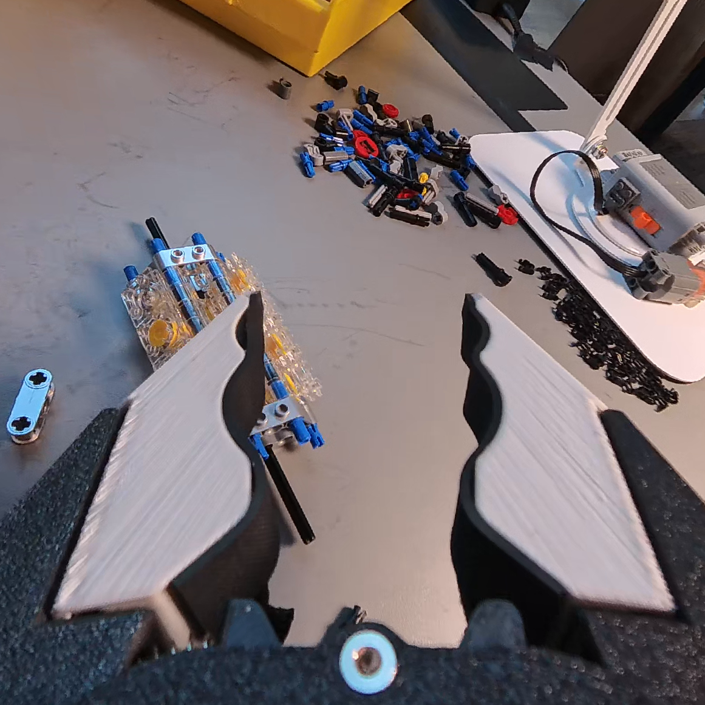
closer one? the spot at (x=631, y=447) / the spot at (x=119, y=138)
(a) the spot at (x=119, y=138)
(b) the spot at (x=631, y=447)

b

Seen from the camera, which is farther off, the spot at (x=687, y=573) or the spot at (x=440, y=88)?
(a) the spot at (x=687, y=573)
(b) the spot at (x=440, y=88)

b

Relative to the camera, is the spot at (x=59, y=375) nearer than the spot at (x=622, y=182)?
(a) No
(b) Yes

b

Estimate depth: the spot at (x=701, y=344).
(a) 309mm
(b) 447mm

a

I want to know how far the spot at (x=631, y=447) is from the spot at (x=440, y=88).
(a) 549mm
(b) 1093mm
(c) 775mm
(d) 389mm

d

